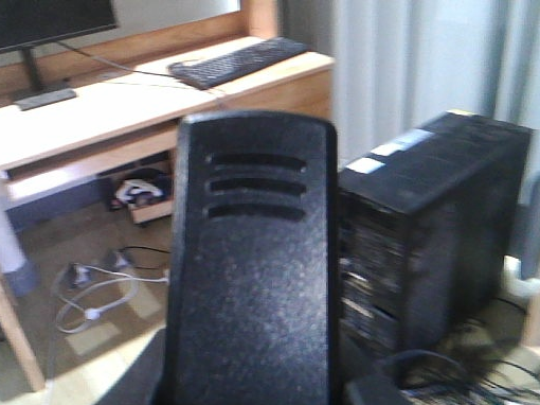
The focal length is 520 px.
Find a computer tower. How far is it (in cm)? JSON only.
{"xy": [441, 234], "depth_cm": 123.6}
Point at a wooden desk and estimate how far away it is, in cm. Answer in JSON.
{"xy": [82, 127], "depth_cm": 128.8}
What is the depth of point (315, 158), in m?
0.112
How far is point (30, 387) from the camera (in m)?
1.531
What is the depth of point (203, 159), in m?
0.112
